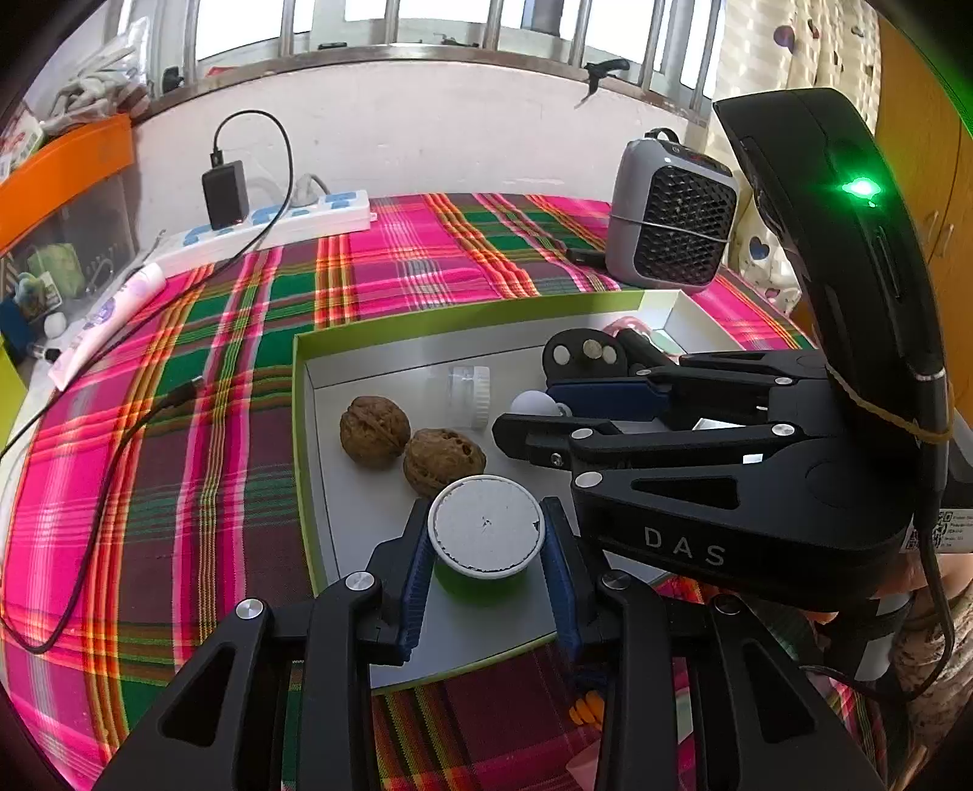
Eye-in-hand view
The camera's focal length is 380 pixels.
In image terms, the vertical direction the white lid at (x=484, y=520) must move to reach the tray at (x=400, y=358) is up.
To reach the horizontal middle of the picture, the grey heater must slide left.
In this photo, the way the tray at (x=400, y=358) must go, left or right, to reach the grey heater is right.
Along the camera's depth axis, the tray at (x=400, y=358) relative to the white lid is farther.
